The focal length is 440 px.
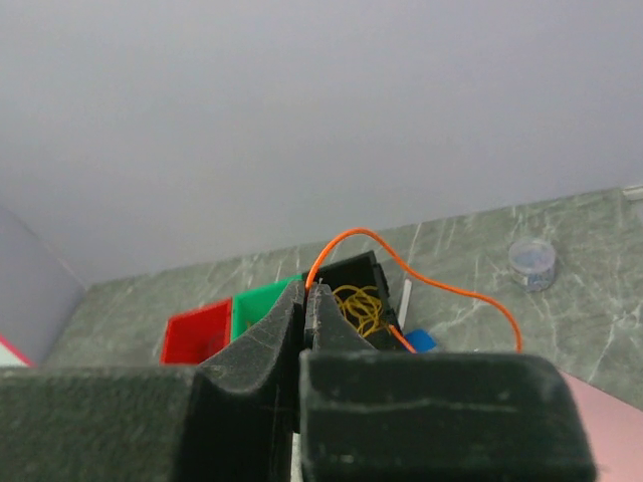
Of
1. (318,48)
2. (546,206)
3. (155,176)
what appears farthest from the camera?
(155,176)

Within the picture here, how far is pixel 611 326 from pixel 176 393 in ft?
2.132

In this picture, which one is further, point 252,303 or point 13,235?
point 13,235

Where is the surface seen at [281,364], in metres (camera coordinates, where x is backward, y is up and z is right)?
(-0.080, -0.023, -0.007)

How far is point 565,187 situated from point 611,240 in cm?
12.0

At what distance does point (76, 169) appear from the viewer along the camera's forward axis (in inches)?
31.75

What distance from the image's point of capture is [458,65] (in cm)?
59.4

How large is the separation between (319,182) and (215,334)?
0.321 meters

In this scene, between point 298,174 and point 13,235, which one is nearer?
point 298,174

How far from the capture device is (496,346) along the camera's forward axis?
584 millimetres

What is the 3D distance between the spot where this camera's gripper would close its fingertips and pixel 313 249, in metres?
0.699

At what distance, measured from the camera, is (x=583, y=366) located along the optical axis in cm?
52.8

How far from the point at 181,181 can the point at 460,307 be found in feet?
1.740

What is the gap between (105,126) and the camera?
2.401 ft

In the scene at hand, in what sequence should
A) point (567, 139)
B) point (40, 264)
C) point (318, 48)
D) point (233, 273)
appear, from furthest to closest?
1. point (40, 264)
2. point (233, 273)
3. point (567, 139)
4. point (318, 48)

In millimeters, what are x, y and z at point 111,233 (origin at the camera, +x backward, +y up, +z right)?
(-918, 16, -442)

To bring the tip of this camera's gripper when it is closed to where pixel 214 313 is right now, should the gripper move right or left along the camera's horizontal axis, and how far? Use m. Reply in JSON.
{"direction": "left", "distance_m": 0.173}

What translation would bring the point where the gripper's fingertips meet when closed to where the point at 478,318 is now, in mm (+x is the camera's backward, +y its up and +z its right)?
(-472, -93, 229)

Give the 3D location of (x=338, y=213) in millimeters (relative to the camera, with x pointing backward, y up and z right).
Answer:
(-808, 51, 31)

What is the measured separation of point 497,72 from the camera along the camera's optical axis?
59.5 centimetres

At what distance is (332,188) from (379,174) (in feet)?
0.288

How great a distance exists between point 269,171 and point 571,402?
0.747 m

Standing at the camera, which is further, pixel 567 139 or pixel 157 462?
pixel 567 139

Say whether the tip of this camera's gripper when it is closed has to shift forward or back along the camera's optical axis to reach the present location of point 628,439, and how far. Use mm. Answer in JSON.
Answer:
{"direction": "forward", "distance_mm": 309}

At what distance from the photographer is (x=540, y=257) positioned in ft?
1.968

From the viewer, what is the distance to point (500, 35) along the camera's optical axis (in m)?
0.561

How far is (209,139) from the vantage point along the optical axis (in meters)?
0.727
